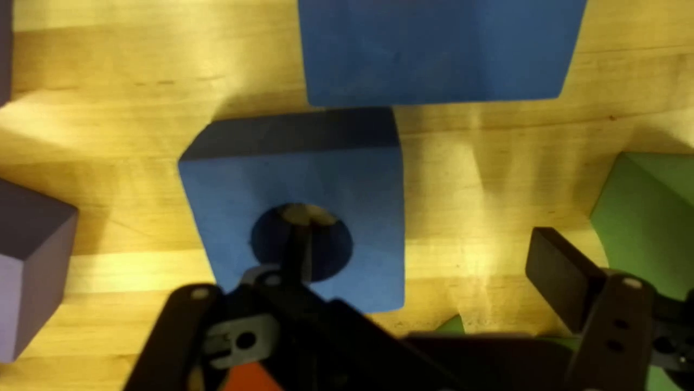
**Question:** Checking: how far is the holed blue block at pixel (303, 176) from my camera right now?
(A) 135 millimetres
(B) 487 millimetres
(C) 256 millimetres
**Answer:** (A)

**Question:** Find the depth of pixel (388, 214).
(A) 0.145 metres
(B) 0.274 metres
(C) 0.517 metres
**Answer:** (A)

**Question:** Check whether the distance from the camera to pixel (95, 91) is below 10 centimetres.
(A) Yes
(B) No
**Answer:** (B)

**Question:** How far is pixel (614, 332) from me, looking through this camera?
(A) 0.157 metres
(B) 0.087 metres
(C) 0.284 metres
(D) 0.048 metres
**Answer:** (B)

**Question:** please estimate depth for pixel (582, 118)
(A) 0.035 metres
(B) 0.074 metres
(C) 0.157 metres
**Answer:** (C)

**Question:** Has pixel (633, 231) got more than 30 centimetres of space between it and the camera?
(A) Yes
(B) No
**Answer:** (B)

